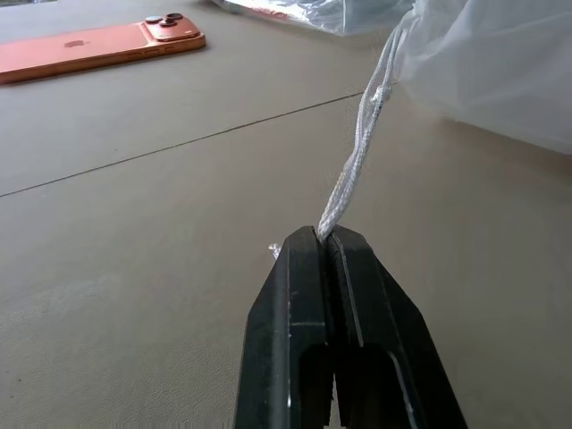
which of the spot at pixel (197, 237) and the spot at pixel (30, 348) does the camera see from farther away
Answer in a sentence.
The spot at pixel (197, 237) sits farther back.
How much distance separates the camera from the spot at pixel (94, 134)? Tell me briefly.
About 0.206 m.
closer to camera: the spot at pixel (149, 280) or the spot at pixel (105, 129)? Answer in a sentence.
I'd say the spot at pixel (149, 280).
Pick the nearer of the spot at pixel (81, 409) and the spot at pixel (223, 241). Answer in a sentence.
The spot at pixel (81, 409) sits closer.
Roughly how far is the spot at pixel (149, 280) from the spot at pixel (223, 241) in the actual scene? Tell me briefly.
Roughly 0.033 m.
